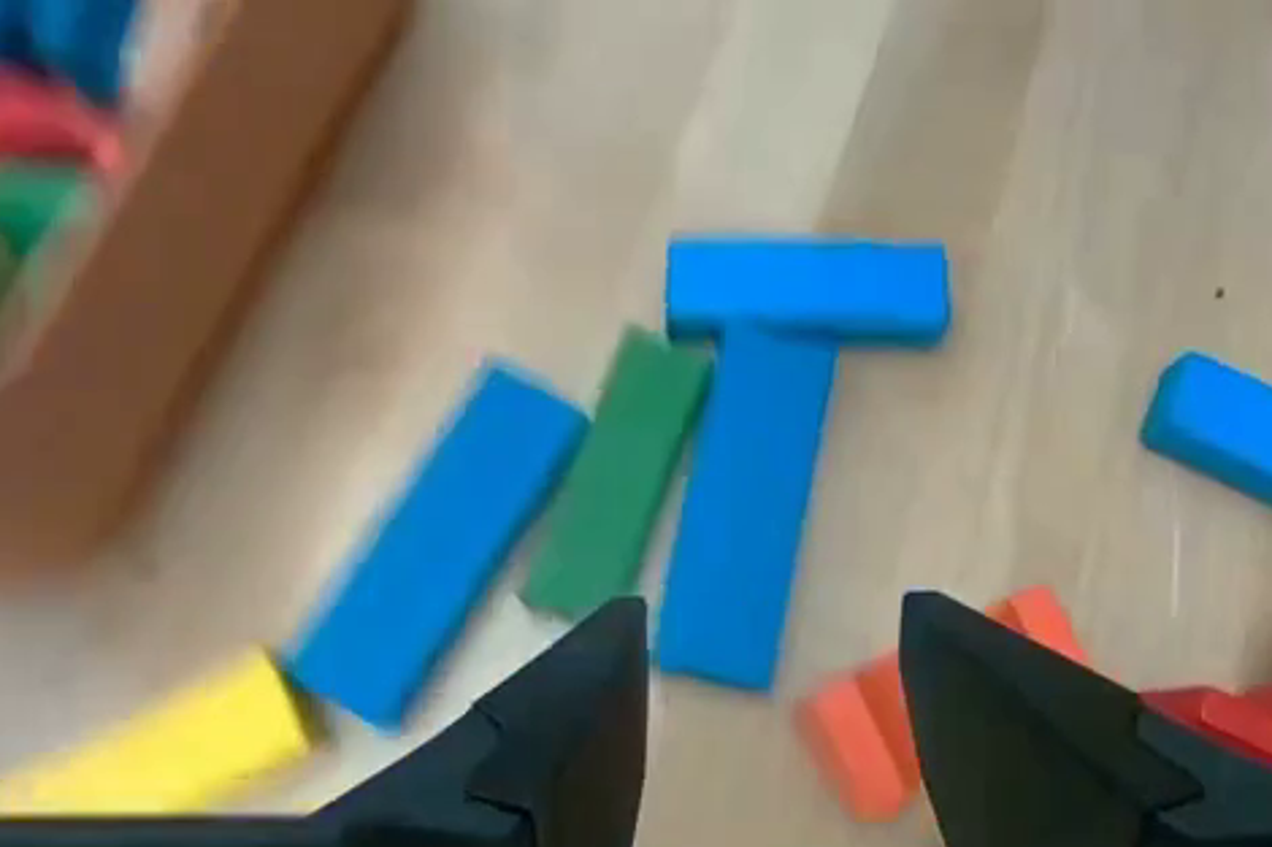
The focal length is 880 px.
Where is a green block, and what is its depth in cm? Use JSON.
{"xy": [618, 466], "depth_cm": 22.0}
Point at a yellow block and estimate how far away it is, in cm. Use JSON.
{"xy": [139, 745], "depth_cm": 19.7}
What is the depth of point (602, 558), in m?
0.213
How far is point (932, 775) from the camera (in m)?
0.095
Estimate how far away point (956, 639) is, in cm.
9.0
